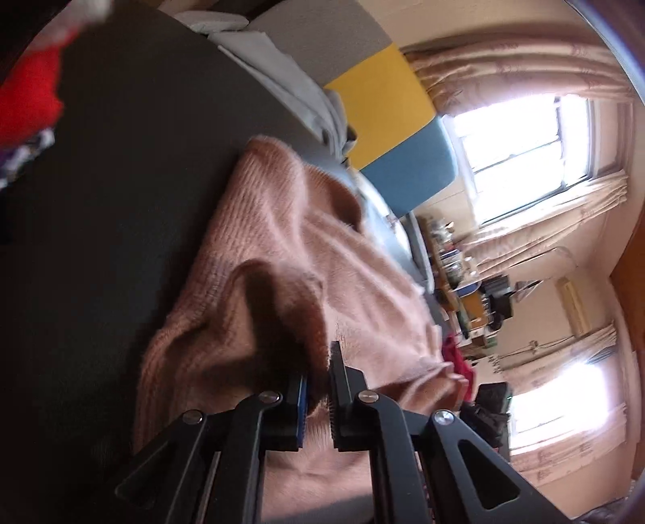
(1) Now determine: the spot at pixel (156, 328) or the spot at pixel (267, 254), which is farther from the camera?
Options: the spot at pixel (267, 254) | the spot at pixel (156, 328)
Solution: the spot at pixel (267, 254)
(2) 20 in — is the spot at pixel (497, 425) closer than that to the camera?
Options: No | Yes
Solution: Yes
(3) How far from the camera would you say the spot at pixel (329, 234) is?
Options: 3.2 in | 1.9 in | 9.2 in | 5.4 in
Solution: 9.2 in
(4) Tell me the distance from the camera to the spot at pixel (188, 385).
Options: 6.9 in | 3.6 in | 1.9 in
Solution: 3.6 in
(5) How far away from the viewer does the spot at pixel (438, 445) sit?
Options: 1.3 in | 0.8 in | 2.1 in | 0.5 in
Solution: 2.1 in
(6) What depth does the camera see the spot at pixel (310, 124) at?
Options: 36.3 in | 92.6 in | 58.0 in | 22.7 in
Solution: 22.7 in
